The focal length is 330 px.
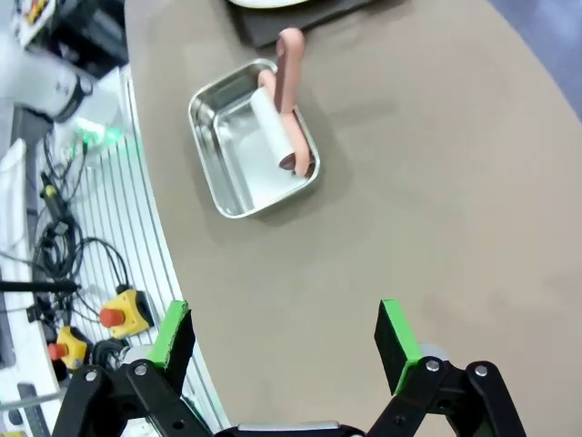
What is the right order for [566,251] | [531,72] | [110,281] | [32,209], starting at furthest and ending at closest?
[32,209] → [110,281] → [531,72] → [566,251]

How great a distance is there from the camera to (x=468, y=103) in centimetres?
35.0

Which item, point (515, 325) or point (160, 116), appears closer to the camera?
point (515, 325)

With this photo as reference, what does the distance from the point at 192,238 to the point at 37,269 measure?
2.070ft

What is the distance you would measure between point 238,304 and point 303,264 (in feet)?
0.317

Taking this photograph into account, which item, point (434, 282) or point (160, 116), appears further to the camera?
point (160, 116)

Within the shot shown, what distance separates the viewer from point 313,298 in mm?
374

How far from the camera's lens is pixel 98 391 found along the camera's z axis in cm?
7.6

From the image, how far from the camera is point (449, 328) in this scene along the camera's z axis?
0.325 metres

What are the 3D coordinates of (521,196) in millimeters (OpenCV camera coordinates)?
(267, -33, 318)

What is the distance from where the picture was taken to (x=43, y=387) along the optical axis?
2.065 ft

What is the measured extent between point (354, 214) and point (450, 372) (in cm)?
29.0

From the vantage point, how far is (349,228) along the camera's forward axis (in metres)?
0.374

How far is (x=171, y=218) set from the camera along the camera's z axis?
44.6 centimetres

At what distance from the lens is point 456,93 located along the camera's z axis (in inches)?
14.03

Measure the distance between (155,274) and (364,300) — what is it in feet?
1.437

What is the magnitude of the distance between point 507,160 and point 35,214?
1098 mm

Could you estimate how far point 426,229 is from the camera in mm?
349

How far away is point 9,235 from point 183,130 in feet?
2.548

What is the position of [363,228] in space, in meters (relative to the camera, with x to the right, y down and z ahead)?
(0.081, 0.004, 0.370)

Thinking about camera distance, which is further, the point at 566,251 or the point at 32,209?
the point at 32,209

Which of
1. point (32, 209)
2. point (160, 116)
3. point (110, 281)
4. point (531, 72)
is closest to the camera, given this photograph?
point (531, 72)

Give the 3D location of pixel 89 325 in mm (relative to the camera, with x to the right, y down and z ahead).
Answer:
(-480, 239, 653)
